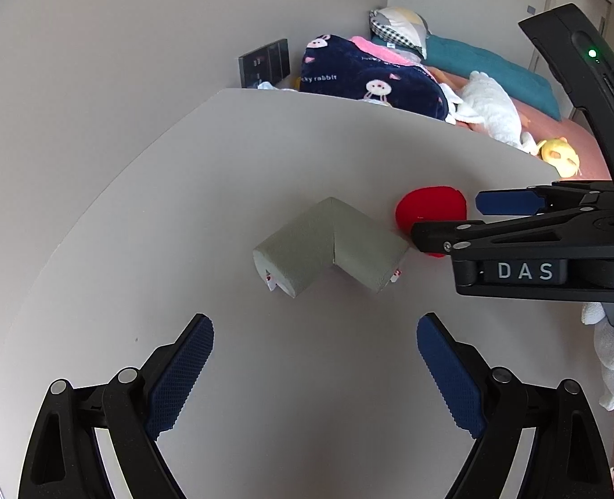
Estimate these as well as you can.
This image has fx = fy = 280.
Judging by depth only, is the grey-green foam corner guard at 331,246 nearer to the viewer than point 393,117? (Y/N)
Y
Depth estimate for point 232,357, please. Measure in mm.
Estimated at 134 millimeters.
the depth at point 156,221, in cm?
The depth is 19.2 centimeters.
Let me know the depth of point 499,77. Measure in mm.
1190 millimeters from the camera.
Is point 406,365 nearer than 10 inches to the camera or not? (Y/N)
Y
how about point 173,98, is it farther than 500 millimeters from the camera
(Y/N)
N
